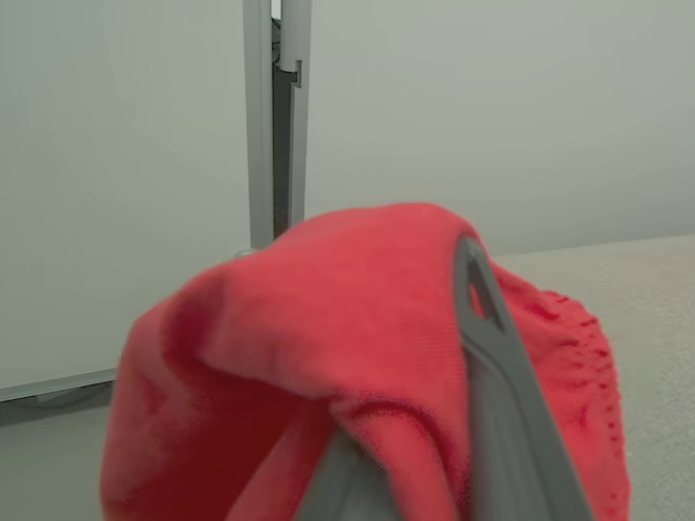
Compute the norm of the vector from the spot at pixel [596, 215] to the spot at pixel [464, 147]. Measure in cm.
35.6 cm
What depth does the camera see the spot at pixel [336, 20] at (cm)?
63.0 cm
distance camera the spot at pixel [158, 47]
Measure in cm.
59.9 cm
